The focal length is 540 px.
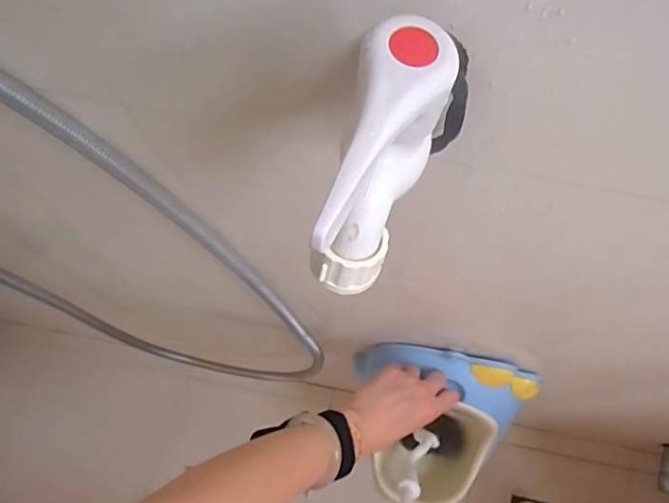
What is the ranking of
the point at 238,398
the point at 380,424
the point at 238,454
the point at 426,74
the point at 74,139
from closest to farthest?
the point at 426,74 → the point at 74,139 → the point at 238,454 → the point at 380,424 → the point at 238,398

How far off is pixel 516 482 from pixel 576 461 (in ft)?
0.380

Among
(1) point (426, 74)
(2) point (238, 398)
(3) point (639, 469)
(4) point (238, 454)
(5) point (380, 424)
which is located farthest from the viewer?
(2) point (238, 398)

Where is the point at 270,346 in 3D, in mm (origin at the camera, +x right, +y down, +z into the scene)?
(-85, 135, 792)

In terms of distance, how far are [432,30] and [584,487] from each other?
988 mm

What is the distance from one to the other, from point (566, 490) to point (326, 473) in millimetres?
660

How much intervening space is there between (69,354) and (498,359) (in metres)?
0.900

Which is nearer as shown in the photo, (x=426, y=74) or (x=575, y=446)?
(x=426, y=74)

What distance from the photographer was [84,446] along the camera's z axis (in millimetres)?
1132

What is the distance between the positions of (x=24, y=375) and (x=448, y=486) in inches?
34.38

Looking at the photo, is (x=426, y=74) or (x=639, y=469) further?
(x=639, y=469)

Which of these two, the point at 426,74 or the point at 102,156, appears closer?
the point at 426,74

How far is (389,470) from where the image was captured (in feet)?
2.486

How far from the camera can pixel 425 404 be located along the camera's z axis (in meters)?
0.548

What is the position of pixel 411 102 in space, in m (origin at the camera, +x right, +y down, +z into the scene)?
(0.021, -0.039, 0.143)

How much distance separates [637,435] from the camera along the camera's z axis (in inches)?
33.46

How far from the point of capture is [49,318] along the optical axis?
1142 mm

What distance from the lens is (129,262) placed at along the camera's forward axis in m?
0.650

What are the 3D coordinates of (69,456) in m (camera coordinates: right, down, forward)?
(-0.497, 0.395, 1.135)

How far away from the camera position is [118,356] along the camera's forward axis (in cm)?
114.3

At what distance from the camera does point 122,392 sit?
44.70 inches

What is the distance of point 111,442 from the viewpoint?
1124mm

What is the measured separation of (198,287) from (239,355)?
153mm
